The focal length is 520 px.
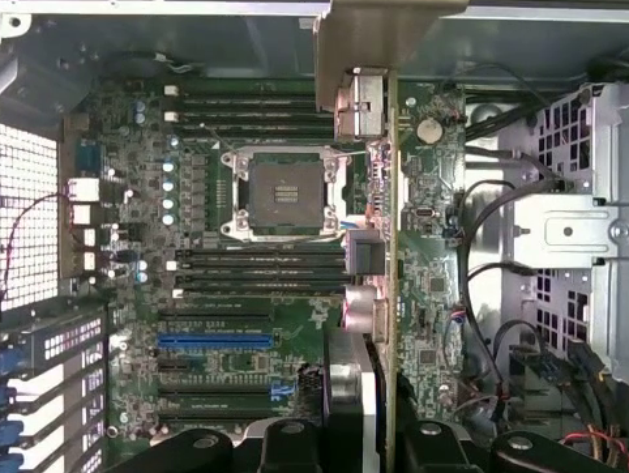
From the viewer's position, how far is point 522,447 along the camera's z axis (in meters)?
0.10

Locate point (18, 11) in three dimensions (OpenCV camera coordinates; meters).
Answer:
(-0.150, -0.114, 0.261)

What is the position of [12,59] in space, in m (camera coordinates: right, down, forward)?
(-0.161, -0.094, 0.275)

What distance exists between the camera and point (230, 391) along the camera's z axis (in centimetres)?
41.3

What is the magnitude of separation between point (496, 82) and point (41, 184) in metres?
0.35

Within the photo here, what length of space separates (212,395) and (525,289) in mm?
271

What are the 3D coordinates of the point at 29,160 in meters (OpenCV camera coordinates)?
(-0.186, -0.050, 0.338)

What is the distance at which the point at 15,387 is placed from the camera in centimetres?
30.7

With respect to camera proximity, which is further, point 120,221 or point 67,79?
point 120,221

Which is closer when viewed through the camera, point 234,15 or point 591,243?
point 234,15

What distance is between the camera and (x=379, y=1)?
0.312 ft

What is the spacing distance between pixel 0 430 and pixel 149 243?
16.5cm

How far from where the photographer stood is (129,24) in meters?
0.28

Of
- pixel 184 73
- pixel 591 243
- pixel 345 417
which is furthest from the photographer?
pixel 184 73

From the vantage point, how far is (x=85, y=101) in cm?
39.3

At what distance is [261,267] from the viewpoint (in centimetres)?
41.0

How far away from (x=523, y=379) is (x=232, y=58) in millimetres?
303

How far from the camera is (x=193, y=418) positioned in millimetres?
414

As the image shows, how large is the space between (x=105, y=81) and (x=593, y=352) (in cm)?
40.6

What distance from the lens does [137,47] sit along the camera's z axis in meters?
0.34

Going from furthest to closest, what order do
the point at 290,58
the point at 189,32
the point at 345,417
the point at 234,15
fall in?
1. the point at 290,58
2. the point at 189,32
3. the point at 234,15
4. the point at 345,417

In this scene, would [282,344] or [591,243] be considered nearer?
[591,243]

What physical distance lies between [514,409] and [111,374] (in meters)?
0.31
